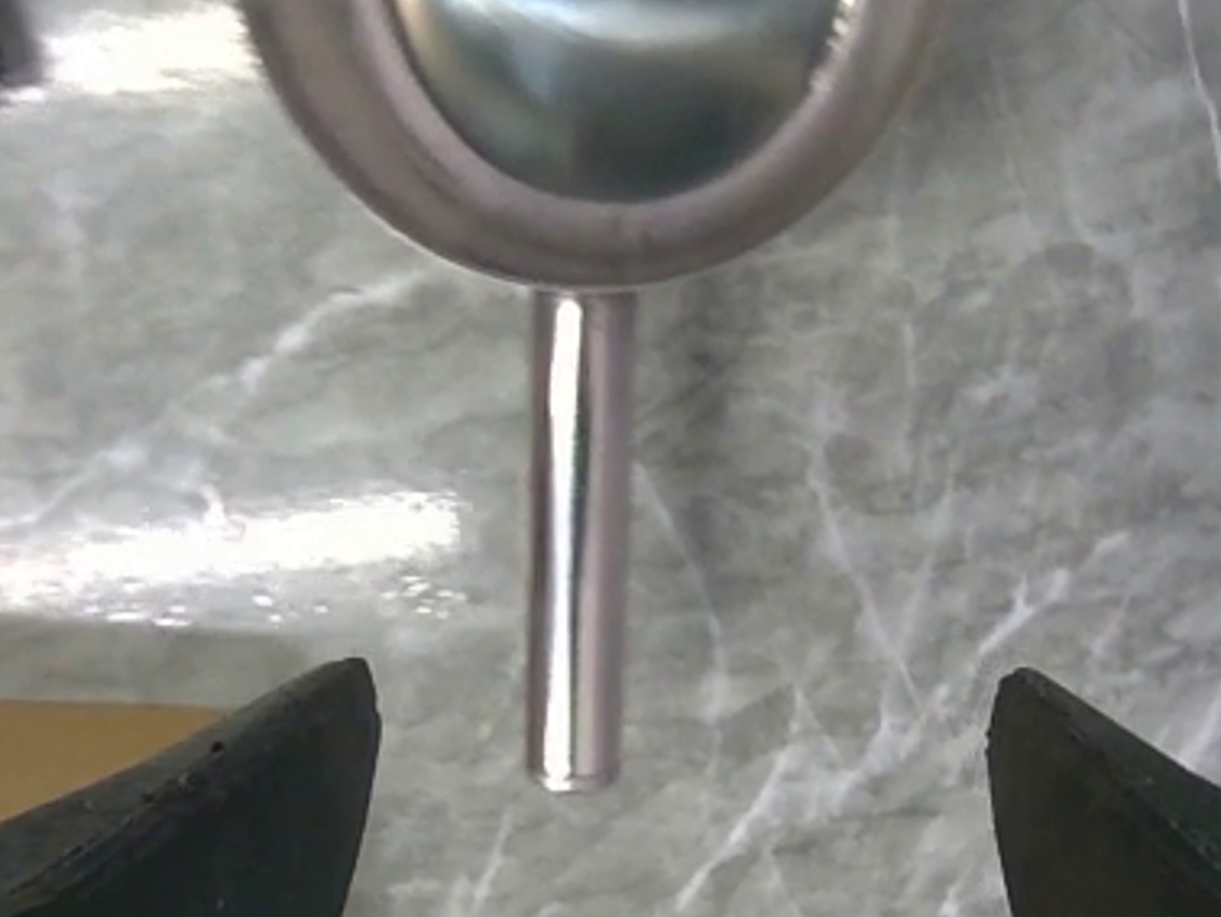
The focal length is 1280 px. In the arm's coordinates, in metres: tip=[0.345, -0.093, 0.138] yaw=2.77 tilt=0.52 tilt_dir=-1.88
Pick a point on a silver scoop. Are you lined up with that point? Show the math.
Silver scoop: at (587, 17)
Spot straight below the gripper: (720, 415)
Offset right in the image ≈ -0.025 m
Offset up in the image ≈ 0.078 m
Image right, in the arm's axes = (cos(yaw), sin(yaw)) = (cos(2.77), sin(2.77)) = (-0.932, 0.363)
Image up, in the arm's axes = (-sin(yaw), cos(yaw)) = (-0.363, -0.932)
Move = offset right × image right + offset up × image up = -0.025 × (-0.932, 0.363) + 0.078 × (-0.363, -0.932) = (-0.005, -0.082) m
Goal = tip + move = (0.345, -0.093) + (-0.005, -0.082) = (0.340, -0.175) m
Length of the move = √((-0.005)² + (-0.082)²) = 0.082 m
Lined up (within 0.02 m)? 0.082 ≥ 0.02, so no
